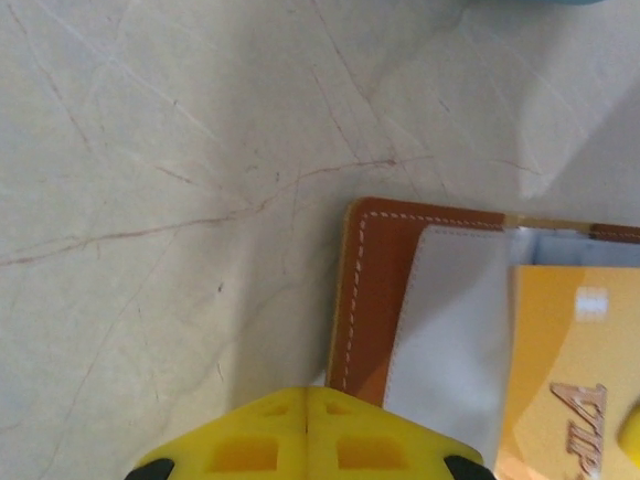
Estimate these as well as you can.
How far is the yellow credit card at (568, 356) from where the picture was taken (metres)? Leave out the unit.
0.126
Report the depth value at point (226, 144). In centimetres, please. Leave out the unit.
8.4
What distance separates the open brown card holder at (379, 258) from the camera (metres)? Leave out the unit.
0.097
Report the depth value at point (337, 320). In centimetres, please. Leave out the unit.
9.5
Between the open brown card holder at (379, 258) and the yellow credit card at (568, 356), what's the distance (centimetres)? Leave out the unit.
7.2
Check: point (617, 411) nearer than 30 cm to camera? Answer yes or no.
yes
